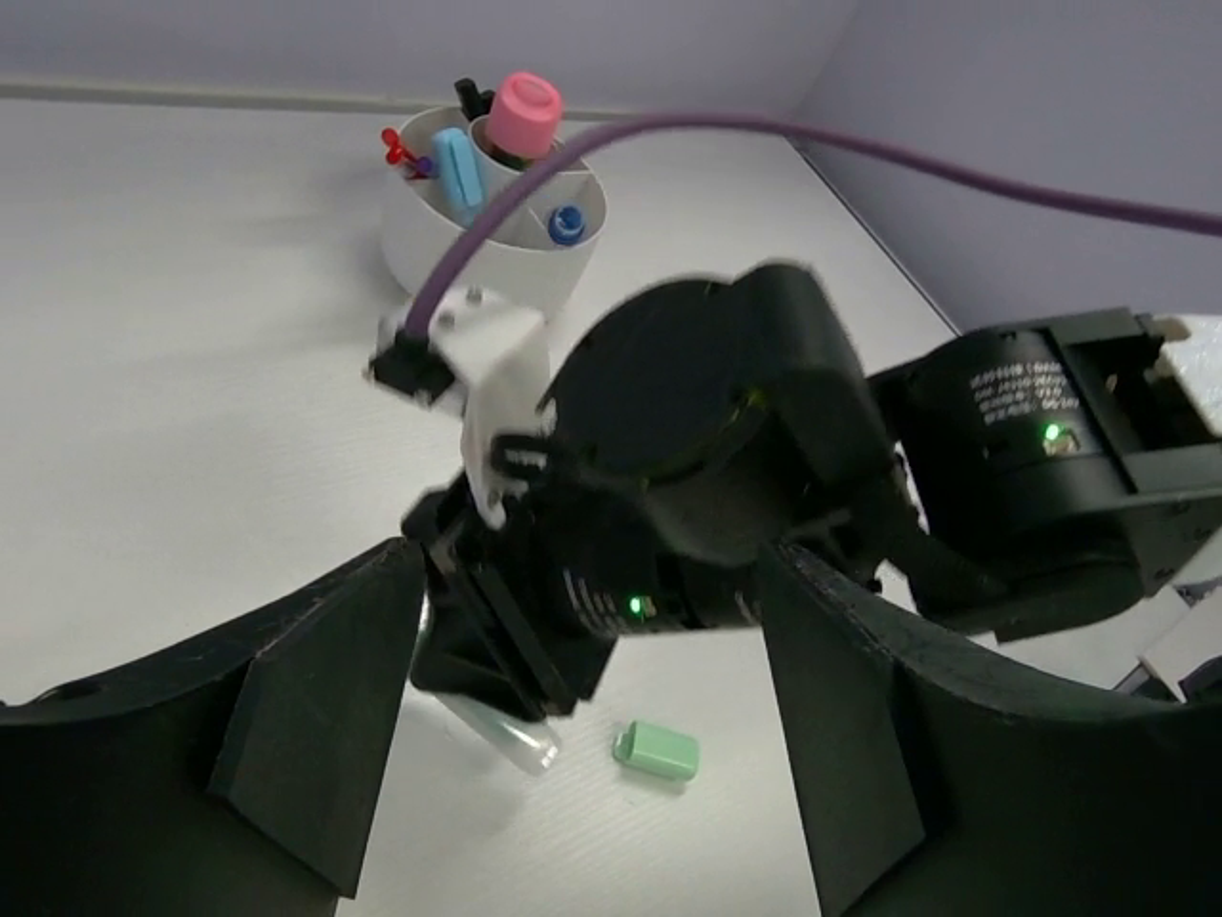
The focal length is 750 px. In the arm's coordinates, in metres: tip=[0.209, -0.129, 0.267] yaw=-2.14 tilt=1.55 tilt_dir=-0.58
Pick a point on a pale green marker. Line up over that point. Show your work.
Pale green marker: at (652, 749)
Spot straight below the gripper: (397, 828)
Error right in the picture ≈ 0.123 m
Error up in the picture ≈ 0.045 m
Picture right, in the arm's axes = (cos(yaw), sin(yaw)) = (cos(-2.14), sin(-2.14)) = (-0.539, -0.842)
Picture up, in the arm's axes = (-sin(yaw), cos(yaw)) = (0.842, -0.539)
Move = error right · picture right + error up · picture up = 0.123 · (-0.539, -0.842) + 0.045 · (0.842, -0.539) = (-0.028, -0.128) m
Goal = tip + move = (0.209, -0.129) + (-0.028, -0.128) = (0.181, -0.257) m
Length of the move = √((-0.028)² + (-0.128)²) = 0.131 m
Lined up to begin with (within 0.02 m)? 0.131 ≥ 0.02, so no
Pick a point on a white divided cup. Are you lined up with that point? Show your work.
White divided cup: at (520, 262)
Spot straight below the gripper: (397, 828)
Error right in the picture ≈ 0.010 m
Error up in the picture ≈ 0.319 m
Picture right, in the arm's axes = (cos(yaw), sin(yaw)) = (cos(-2.14), sin(-2.14)) = (-0.539, -0.842)
Picture up, in the arm's axes = (-sin(yaw), cos(yaw)) = (0.842, -0.539)
Move = error right · picture right + error up · picture up = 0.010 · (-0.539, -0.842) + 0.319 · (0.842, -0.539) = (0.263, -0.180) m
Goal = tip + move = (0.209, -0.129) + (0.263, -0.180) = (0.472, -0.309) m
Length of the move = √(0.263² + (-0.180)²) = 0.319 m
Lined up (within 0.02 m)? 0.319 ≥ 0.02, so no
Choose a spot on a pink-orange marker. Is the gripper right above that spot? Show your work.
Pink-orange marker: at (527, 106)
Spot straight below the gripper: (397, 828)
Error right in the picture ≈ -0.010 m (measured parallel to the ground, though from here the point appears right of the landing spot)
Error up in the picture ≈ 0.376 m
Picture right, in the arm's axes = (cos(yaw), sin(yaw)) = (cos(-2.14), sin(-2.14)) = (-0.539, -0.842)
Picture up, in the arm's axes = (-sin(yaw), cos(yaw)) = (0.842, -0.539)
Move = error right · picture right + error up · picture up = -0.010 · (-0.539, -0.842) + 0.376 · (0.842, -0.539) = (0.322, -0.194) m
Goal = tip + move = (0.209, -0.129) + (0.322, -0.194) = (0.531, -0.323) m
Length of the move = √(0.322² + (-0.194)²) = 0.376 m
Lined up (within 0.02 m)? 0.376 ≥ 0.02, so no
